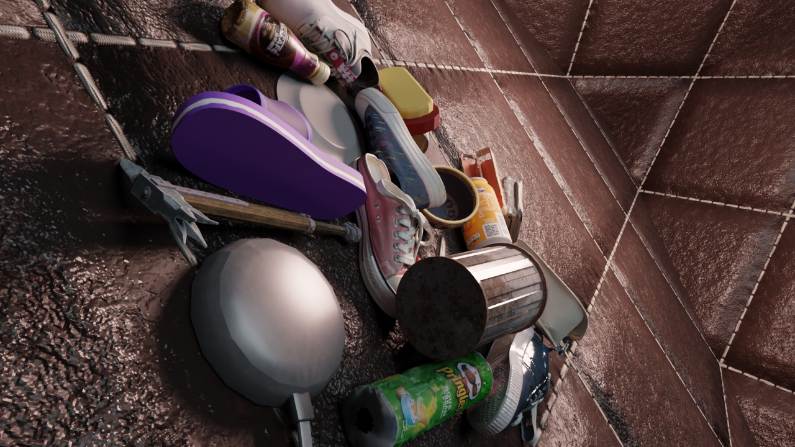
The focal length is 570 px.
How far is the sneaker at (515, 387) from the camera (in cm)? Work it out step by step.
Edge pixels: (533, 327), (493, 434)
Physical size across the view ≈ 16.1 cm
Apparent size = √((533 − 493)² + (434 − 327)²) = 114 px
Depth = focal length × physical size ÷ apparent size = 570 × 16.1 ÷ 114 = 80.5 cm
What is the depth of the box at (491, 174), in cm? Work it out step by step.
Edge pixels: (483, 147), (504, 214)
Physical size across the view ≈ 14.2 cm
Apparent size = √((504 − 483)² + (214 − 147)²) = 70 px
Depth = focal length × physical size ÷ apparent size = 570 × 14.2 ÷ 70 = 115.6 cm
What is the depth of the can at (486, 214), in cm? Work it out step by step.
Edge pixels: (471, 177), (490, 244)
Physical size across the view ≈ 12.7 cm
Apparent size = √((490 − 471)² + (244 − 177)²) = 70 px
Depth = focal length × physical size ÷ apparent size = 570 × 12.7 ÷ 70 = 103.4 cm
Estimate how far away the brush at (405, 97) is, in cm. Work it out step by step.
Edge pixels: (387, 67), (431, 130)
Physical size across the view ≈ 13.2 cm
Apparent size = √((431 − 387)² + (130 − 67)²) = 77 px
Depth = focal length × physical size ÷ apparent size = 570 × 13.2 ÷ 77 = 97.7 cm
